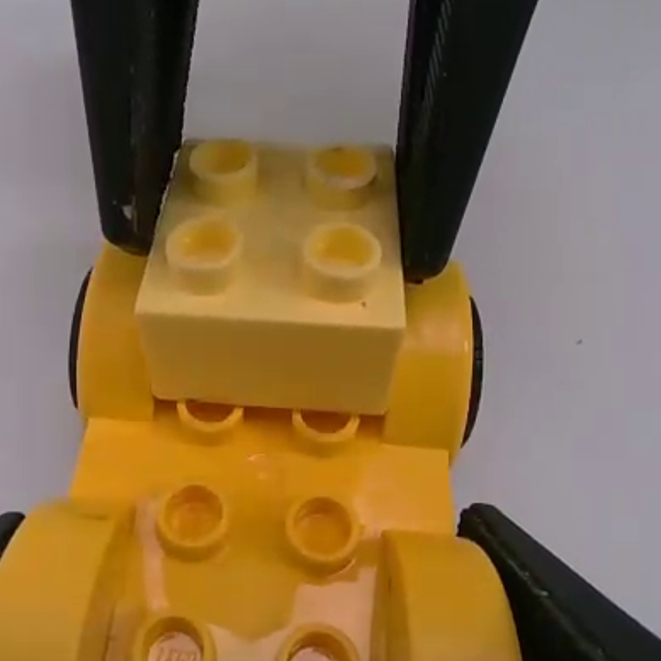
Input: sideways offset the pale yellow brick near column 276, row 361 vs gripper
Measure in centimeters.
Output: 0.3 cm to the right
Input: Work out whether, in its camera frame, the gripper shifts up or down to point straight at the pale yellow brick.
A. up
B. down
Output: A
